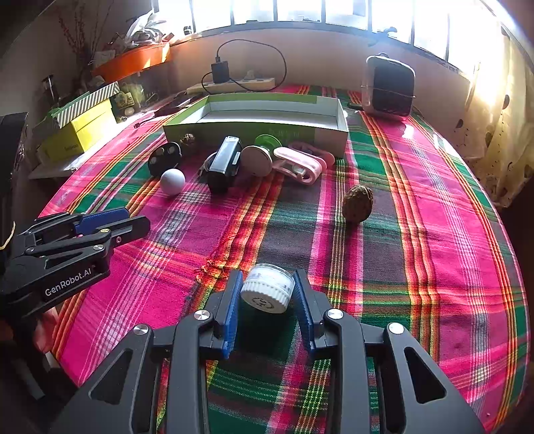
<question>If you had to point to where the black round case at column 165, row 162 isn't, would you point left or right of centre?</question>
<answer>right</answer>
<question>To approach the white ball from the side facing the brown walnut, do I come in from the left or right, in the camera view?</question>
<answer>right</answer>
